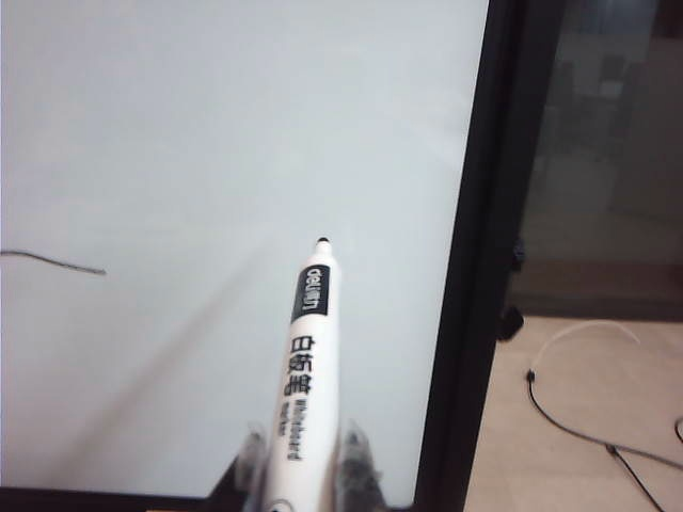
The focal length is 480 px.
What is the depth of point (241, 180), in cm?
30.1
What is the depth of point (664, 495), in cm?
131.3
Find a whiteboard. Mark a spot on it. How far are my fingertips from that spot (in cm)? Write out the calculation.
Where the fingertips would meet: pixel (302, 443), depth: about 9.6 cm
Whiteboard: pixel (188, 141), depth: about 29.3 cm
Ahead = object depth - fingertip depth = 29.3 - 9.6 = 19.7 cm
Right of the fingertips: about -8.7 cm
Down from the fingertips: about -10.5 cm
Total distance = sqrt(ahead^2 + right^2 + down^2) = sqrt(19.7^2 + (-8.7)^2 + (-10.5)^2) = 24.0 cm
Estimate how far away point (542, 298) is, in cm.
224.8
